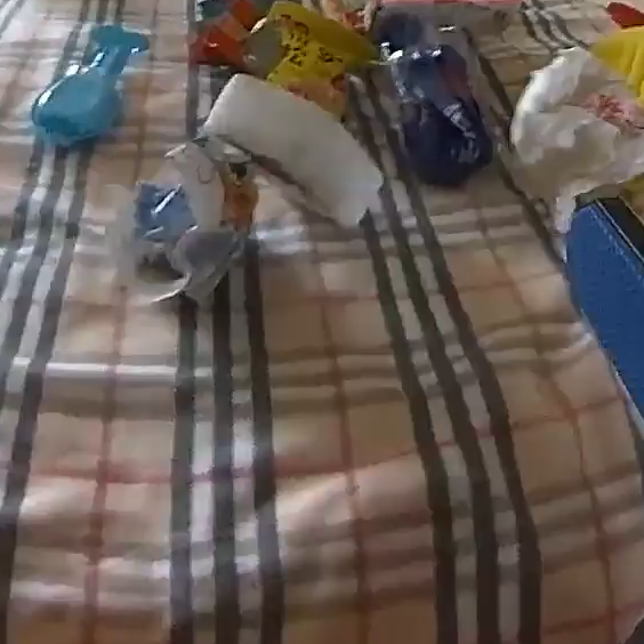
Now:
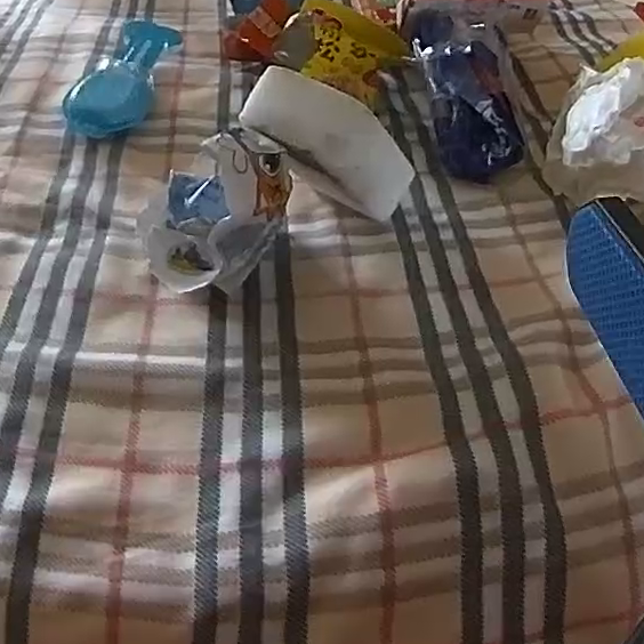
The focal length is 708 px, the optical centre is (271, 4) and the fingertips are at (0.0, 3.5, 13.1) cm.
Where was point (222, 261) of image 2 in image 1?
[191, 270]
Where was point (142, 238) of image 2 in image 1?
[110, 246]
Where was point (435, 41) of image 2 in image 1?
[404, 45]
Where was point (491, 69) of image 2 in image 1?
[460, 72]
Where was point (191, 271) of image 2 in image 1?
[160, 279]
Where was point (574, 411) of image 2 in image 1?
[546, 417]
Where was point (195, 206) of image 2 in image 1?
[162, 215]
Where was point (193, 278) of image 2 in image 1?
[162, 286]
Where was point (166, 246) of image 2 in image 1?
[134, 254]
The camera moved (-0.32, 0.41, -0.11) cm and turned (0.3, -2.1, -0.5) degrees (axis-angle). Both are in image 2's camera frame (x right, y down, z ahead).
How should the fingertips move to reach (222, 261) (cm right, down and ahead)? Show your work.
Same point in image 1: (191, 270)
Lens distortion: too large to triangulate
Depth by eye ≈ 23.6 cm
Right of the camera ≈ -1.7 cm
Down from the camera ≈ 9.0 cm
From the fingertips = (right, down, depth) - fingertips = (-1.7, 9.0, 23.6) - (0.0, 3.5, 13.1) = (-1.7, 5.5, 10.5) cm
Would the fingertips close on that exact spot? no
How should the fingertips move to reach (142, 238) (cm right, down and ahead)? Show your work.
Same point in image 1: (110, 246)
Lens distortion: too large to triangulate
Depth by eye ≈ 25.5 cm
Right of the camera ≈ -4.9 cm
Down from the camera ≈ 8.9 cm
From the fingertips = (right, down, depth) - fingertips = (-4.9, 8.9, 25.5) - (0.0, 3.5, 13.1) = (-4.9, 5.4, 12.4) cm
Would the fingertips close on that exact spot? no
